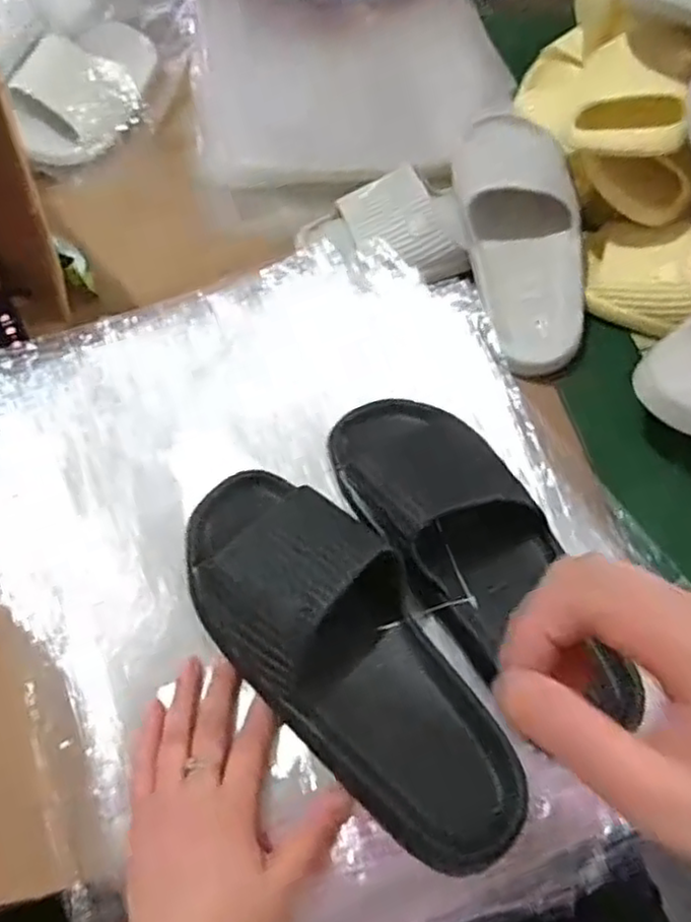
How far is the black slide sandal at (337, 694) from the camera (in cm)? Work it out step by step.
Endpoints: (207, 494), (516, 841)
True size: about 27.9 cm
Size in the image = sqrt((516 - 207)^2 + (841 - 494)^2) = 465 px
Focal length: about 700 px
Depth = focal length * true size / size in the image = 700 * 27.9 / 465 = 42.0 cm
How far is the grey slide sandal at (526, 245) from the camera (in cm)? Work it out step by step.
Endpoints: (497, 114), (556, 373)
True size: about 24.5 cm
Size in the image = sqrt((556 - 497)^2 + (373 - 114)^2) = 266 px
Depth = focal length * true size / size in the image = 700 * 24.5 / 266 = 64.5 cm
